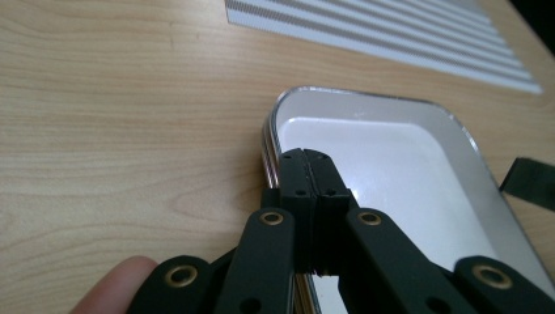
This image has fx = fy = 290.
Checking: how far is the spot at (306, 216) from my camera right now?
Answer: roughly 7.8 centimetres
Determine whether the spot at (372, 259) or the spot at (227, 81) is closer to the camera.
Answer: the spot at (372, 259)
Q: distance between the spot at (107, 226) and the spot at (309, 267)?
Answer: roughly 8.2 centimetres
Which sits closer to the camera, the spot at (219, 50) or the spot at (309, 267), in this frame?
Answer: the spot at (309, 267)
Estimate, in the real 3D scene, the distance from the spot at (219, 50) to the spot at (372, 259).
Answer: roughly 16.2 centimetres
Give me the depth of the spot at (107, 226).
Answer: roughly 11.2 centimetres
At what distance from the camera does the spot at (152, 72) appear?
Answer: roughly 15.3 centimetres
